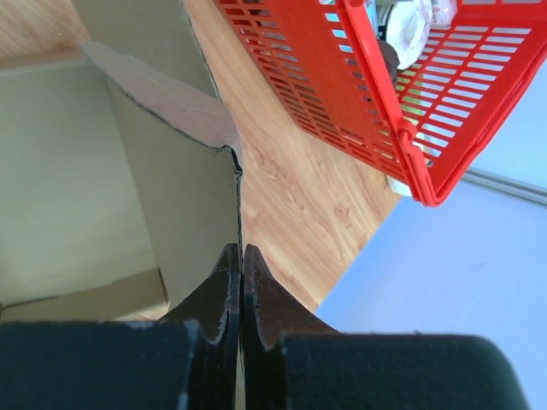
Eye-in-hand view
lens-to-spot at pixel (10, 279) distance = 38.5 cm.
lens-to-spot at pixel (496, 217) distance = 83.9 cm.
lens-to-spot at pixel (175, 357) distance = 3.1 cm.
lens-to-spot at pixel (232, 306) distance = 8.6 cm.
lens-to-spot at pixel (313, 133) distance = 55.1 cm.
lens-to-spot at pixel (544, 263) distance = 75.1 cm.
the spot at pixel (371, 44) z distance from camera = 28.2 cm.
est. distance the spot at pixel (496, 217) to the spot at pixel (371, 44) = 70.8 cm.
